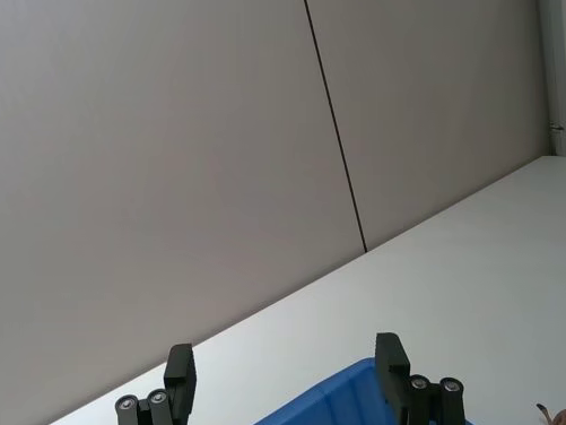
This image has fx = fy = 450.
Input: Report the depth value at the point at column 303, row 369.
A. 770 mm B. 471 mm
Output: B
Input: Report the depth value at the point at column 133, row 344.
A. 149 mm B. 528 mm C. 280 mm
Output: B
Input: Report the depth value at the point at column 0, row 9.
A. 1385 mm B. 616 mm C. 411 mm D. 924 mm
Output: C
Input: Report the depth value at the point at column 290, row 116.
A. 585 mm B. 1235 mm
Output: A
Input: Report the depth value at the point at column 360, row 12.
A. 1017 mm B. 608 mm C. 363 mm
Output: B
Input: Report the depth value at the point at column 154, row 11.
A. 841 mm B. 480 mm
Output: B
